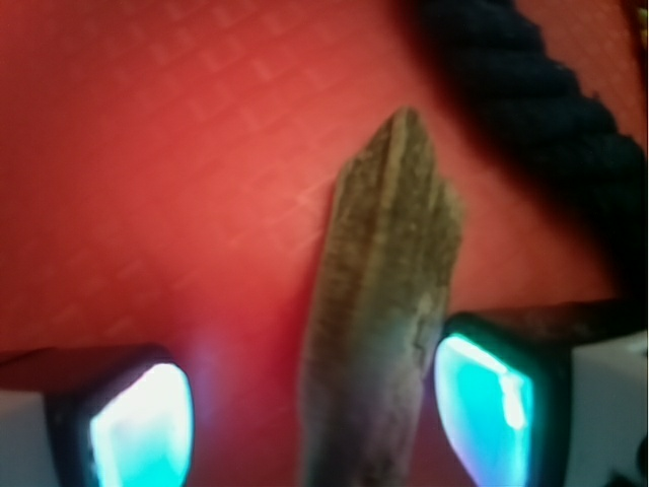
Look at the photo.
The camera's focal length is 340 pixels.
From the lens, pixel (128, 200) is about 7.6 cm away.
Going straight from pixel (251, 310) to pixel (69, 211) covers 4.9 cm.
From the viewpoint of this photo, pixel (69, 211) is 7.5 cm away.
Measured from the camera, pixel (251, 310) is 7.8 cm away.
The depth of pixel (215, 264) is 7.8 cm.
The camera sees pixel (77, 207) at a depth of 7.5 cm.
